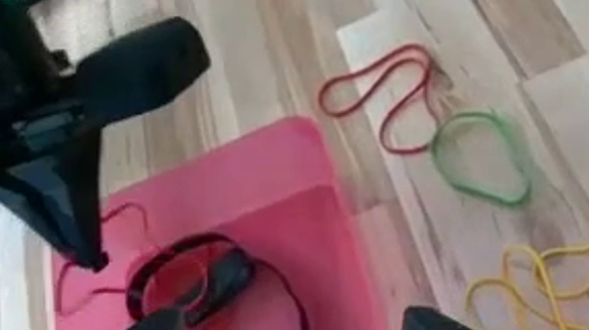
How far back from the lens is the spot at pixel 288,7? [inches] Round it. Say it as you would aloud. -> Twenty-one inches.
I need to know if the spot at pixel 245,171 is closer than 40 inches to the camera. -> Yes.
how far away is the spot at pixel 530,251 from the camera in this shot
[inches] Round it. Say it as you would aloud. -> Fifteen inches.
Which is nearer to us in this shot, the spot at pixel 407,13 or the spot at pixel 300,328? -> The spot at pixel 300,328.
